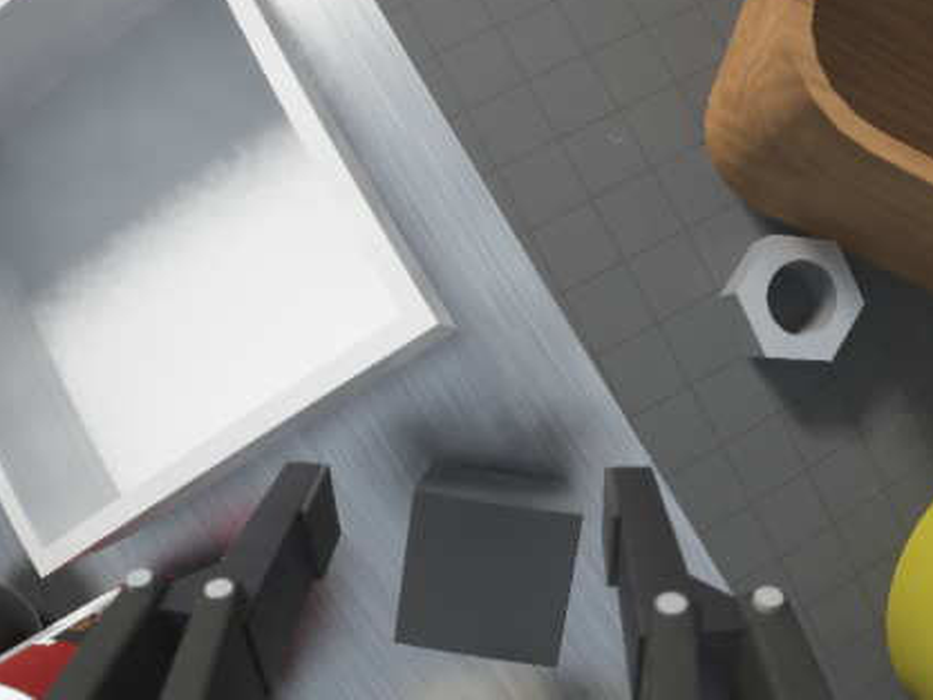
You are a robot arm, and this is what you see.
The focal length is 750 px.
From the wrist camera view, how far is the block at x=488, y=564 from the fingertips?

The fingertips are 5.1 cm from the block at x=488, y=564.

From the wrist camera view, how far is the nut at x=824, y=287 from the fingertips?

The fingertips are 14.4 cm from the nut at x=824, y=287.

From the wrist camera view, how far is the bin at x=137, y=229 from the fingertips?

The fingertips are 16.8 cm from the bin at x=137, y=229.

